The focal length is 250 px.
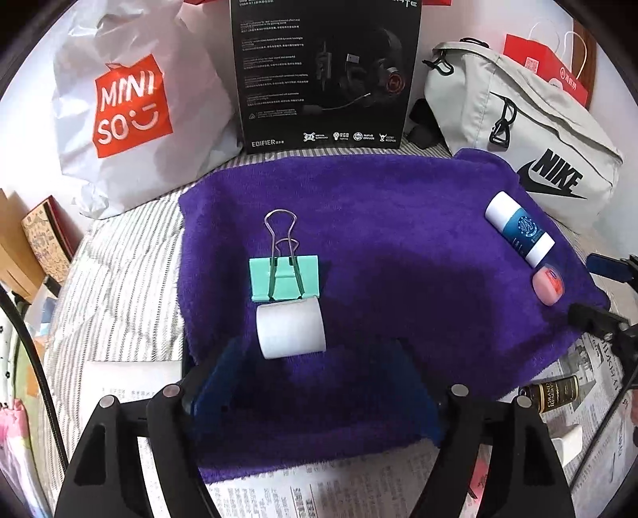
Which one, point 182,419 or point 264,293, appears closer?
point 182,419

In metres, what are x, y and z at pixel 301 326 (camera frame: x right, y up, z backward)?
(-0.006, -0.023, -0.114)

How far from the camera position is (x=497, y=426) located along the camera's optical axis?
0.054 m

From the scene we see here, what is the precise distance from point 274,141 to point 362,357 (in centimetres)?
26.4

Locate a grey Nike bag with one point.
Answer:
(530, 131)

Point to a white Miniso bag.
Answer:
(128, 111)

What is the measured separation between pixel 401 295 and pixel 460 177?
0.169m

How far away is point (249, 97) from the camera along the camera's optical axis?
0.696 feet

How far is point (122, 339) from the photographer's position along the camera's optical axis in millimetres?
136

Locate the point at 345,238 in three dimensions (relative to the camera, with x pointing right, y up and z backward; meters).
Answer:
(0.023, 0.030, -0.182)

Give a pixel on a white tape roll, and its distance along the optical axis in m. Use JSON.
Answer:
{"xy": [291, 332], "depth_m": 0.114}

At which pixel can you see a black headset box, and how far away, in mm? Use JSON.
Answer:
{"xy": [326, 71], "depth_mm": 200}

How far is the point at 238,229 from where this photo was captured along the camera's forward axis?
0.582 ft

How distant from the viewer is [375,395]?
0.116 m

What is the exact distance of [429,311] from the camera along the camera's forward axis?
14.5 cm

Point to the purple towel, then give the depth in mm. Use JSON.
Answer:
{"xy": [398, 223], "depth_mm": 192}

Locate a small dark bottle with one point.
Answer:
(552,391)

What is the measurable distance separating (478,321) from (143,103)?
30.7 cm

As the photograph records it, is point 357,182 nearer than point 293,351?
No

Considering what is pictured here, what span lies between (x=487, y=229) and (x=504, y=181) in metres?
0.088

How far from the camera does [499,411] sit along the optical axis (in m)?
0.057

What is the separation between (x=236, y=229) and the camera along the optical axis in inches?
6.96

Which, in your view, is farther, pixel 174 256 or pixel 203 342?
pixel 174 256
